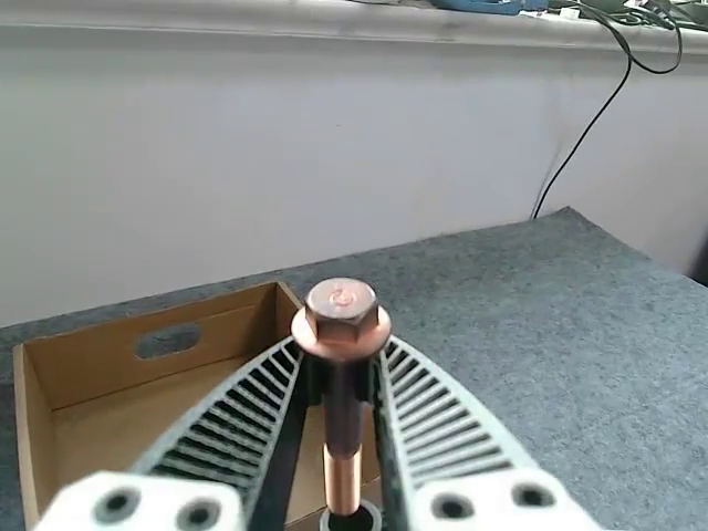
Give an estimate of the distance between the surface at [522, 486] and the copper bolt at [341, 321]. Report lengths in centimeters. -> Around 4.7 centimeters, point to point.
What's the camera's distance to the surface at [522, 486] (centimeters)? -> I'd estimate 7.4 centimeters.
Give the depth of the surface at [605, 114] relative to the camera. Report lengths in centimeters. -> Close to 66.8 centimeters.
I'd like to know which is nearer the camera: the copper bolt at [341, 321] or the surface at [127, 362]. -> It looks like the copper bolt at [341, 321] is nearer.
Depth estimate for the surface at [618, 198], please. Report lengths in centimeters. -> Its depth is about 78.9 centimeters.
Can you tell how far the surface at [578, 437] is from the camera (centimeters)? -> Roughly 38.7 centimeters from the viewpoint.
